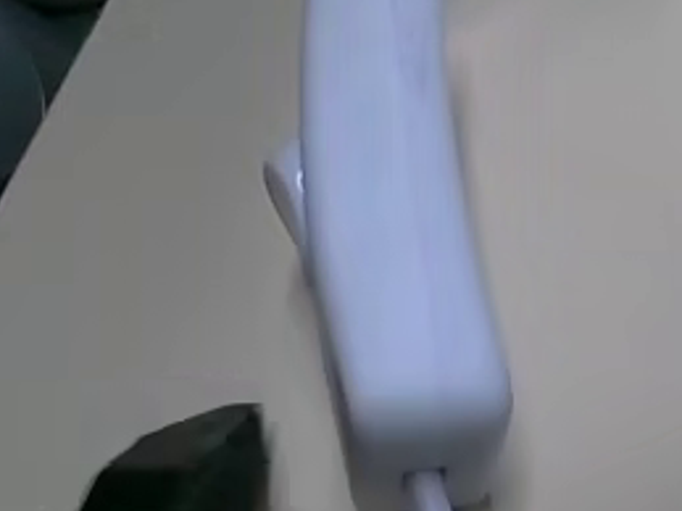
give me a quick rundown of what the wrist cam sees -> A long, smooth, pale device with rounded corners lies on a plain flat surface, with a small piece sticking out of its left side. A dark gripper finger shows at the lower left, and there's a dark area past the surface edge at the upper left. The image is a bit blurry.
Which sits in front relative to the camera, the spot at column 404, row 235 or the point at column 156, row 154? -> spot at column 404, row 235
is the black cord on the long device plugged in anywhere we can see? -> Cord's whitish, not black, and it runs out of frame.
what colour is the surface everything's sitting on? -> It's a plain beige-grey.
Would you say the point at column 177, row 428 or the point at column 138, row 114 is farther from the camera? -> point at column 138, row 114
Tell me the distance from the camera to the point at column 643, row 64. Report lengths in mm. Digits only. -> 136
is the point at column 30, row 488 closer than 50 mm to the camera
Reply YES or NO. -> NO
